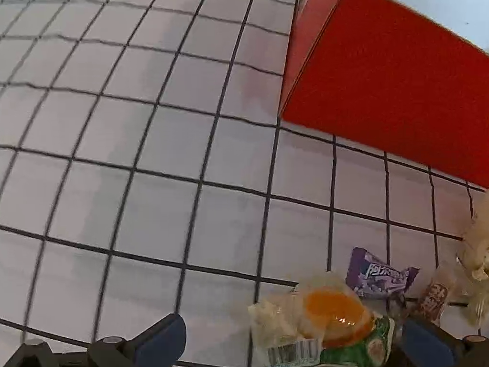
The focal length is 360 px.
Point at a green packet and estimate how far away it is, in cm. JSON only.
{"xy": [366, 355], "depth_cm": 14.8}
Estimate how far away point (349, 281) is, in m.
0.195
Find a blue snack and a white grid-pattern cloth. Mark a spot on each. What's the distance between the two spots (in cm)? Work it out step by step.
Blue snack: pixel (369, 277), depth ≈ 19.2 cm
White grid-pattern cloth: pixel (111, 173), depth ≈ 17.3 cm
Offset across the image ≈ 15.0 cm
Depth offset = 19.2 − 17.3 = 1.9 cm
Total distance = √(offset across the image² + depth offset²) = √(15.0² + 1.9²) = 15.1 cm
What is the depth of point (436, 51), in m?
0.144
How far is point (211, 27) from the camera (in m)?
0.229
